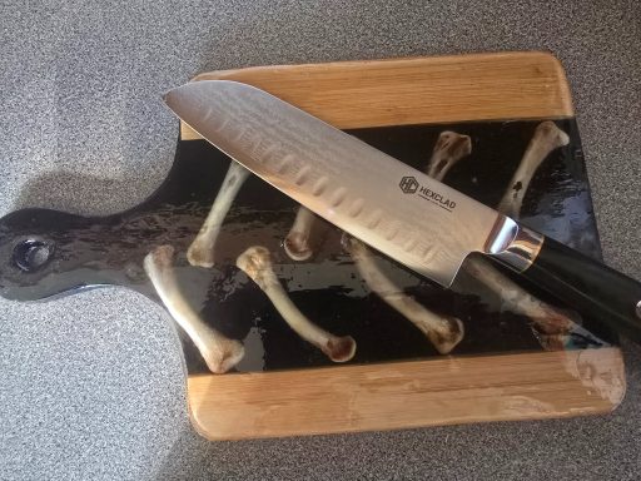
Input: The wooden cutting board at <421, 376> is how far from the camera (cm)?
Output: around 48.3 centimetres
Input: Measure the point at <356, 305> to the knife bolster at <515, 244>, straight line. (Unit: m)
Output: around 0.087 metres
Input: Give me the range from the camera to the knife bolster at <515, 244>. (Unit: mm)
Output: around 467 millimetres
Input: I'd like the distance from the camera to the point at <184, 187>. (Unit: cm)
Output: around 51.3 centimetres
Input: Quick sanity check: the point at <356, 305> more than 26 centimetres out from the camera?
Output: yes
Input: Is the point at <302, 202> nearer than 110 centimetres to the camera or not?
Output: yes
